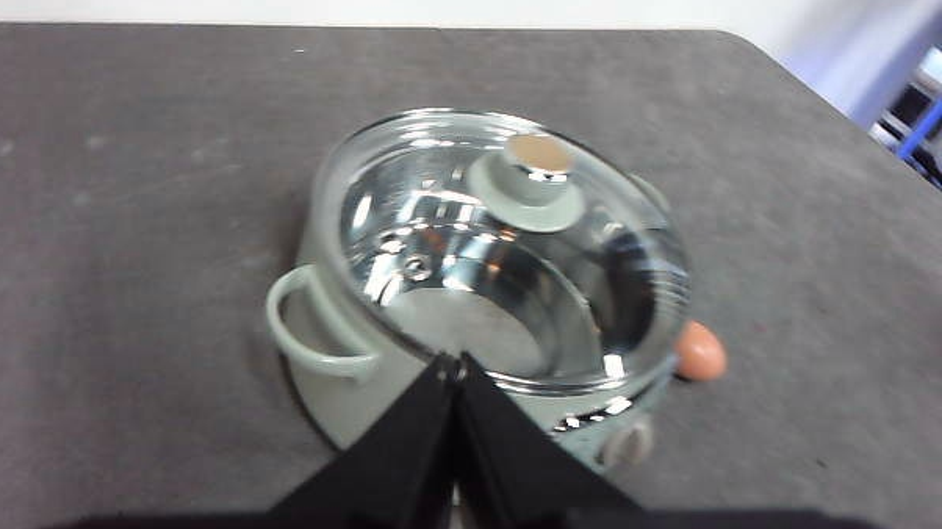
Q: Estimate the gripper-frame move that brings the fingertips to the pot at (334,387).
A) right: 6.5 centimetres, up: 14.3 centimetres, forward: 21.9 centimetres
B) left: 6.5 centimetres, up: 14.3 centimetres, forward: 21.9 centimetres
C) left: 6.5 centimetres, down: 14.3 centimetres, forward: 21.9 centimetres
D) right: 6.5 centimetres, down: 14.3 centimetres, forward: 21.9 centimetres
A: C
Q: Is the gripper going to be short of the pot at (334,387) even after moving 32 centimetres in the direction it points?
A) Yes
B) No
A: B
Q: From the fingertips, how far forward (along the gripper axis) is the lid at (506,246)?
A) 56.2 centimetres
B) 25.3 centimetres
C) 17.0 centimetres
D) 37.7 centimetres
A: D
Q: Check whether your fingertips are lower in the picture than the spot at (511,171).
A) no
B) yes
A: B
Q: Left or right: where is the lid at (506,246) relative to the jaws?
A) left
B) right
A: B
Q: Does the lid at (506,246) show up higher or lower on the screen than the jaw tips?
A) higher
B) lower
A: A
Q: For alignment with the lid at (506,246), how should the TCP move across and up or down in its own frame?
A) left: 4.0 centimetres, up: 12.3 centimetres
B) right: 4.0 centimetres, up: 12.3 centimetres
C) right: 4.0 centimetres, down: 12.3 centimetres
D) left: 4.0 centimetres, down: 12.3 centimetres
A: C
